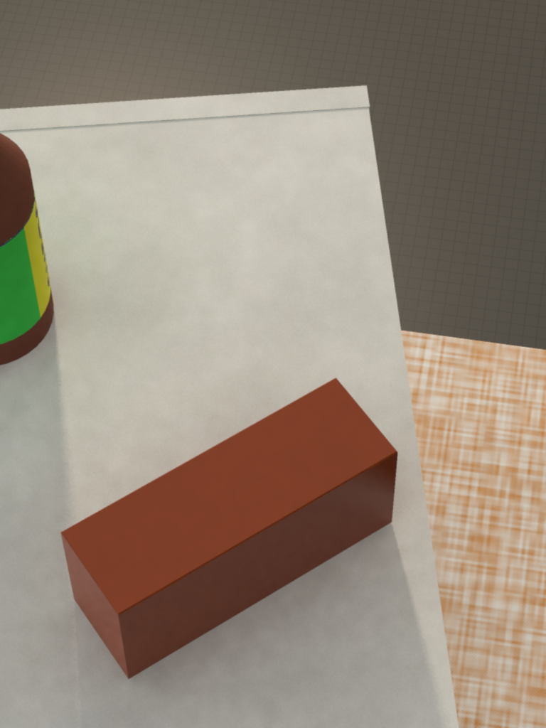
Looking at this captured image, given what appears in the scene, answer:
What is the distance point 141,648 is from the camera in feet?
2.355

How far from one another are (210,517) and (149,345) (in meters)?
0.132

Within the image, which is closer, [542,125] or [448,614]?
[448,614]

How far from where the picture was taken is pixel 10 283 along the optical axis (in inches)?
30.51

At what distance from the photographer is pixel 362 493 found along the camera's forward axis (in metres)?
0.734

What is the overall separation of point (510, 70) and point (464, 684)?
1263 mm

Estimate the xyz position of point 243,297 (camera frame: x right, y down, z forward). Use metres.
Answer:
(-0.013, -0.029, 0.834)

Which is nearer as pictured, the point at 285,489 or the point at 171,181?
the point at 285,489

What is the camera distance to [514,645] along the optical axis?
1.127 metres

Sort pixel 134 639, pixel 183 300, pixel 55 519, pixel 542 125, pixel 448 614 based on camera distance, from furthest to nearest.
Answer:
pixel 542 125 > pixel 448 614 > pixel 183 300 > pixel 55 519 > pixel 134 639

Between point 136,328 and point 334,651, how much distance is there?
0.572 feet

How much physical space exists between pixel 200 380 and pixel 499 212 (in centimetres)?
135.7

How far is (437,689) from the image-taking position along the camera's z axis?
0.728 m

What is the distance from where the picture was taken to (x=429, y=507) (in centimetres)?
118.0

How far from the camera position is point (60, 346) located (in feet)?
2.690

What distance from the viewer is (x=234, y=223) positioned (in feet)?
2.813

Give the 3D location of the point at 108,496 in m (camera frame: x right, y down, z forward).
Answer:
(-0.067, 0.054, 0.777)

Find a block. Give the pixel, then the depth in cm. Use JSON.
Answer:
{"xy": [231, 526], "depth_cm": 70.7}
